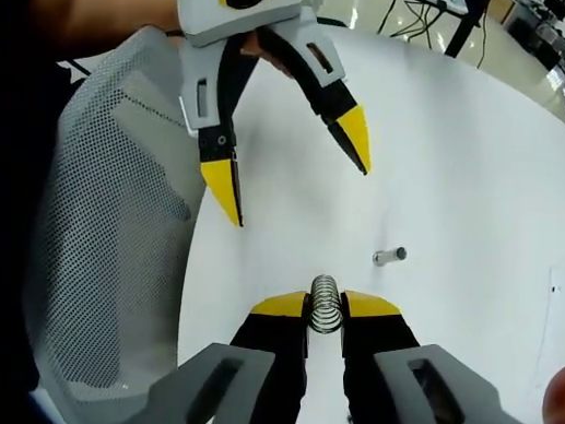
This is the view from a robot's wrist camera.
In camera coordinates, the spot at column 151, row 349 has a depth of 0.213 m.
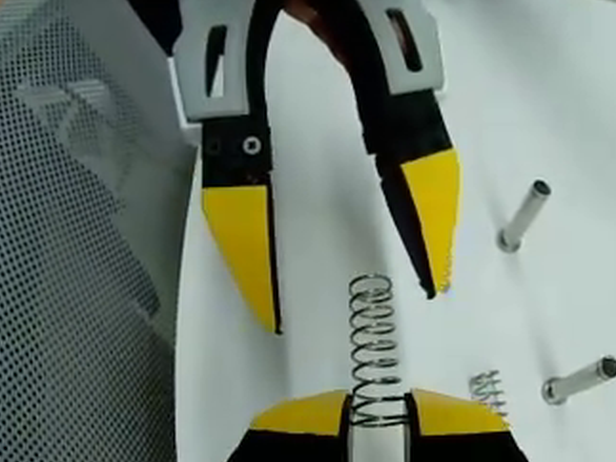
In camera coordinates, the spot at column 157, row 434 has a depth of 0.222 m.
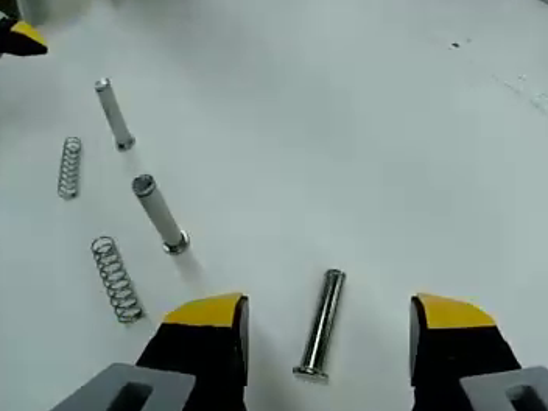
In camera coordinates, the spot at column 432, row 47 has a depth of 0.320 m.
